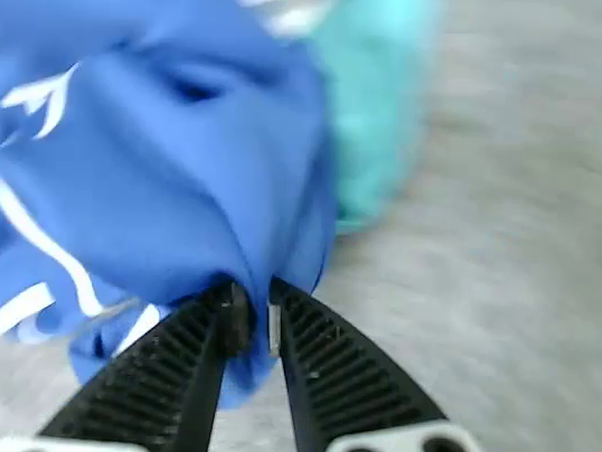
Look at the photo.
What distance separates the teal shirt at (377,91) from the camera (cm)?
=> Approx. 20.2 centimetres.
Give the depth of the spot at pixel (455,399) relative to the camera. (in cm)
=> Approx. 25.0 centimetres.
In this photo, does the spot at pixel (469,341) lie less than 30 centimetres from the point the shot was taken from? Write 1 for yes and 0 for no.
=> 1
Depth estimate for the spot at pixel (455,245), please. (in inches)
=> Approx. 9.3 inches.
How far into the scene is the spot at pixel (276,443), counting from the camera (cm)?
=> Approx. 25.1 centimetres.
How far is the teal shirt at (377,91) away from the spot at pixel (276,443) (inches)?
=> Approx. 6.8 inches.
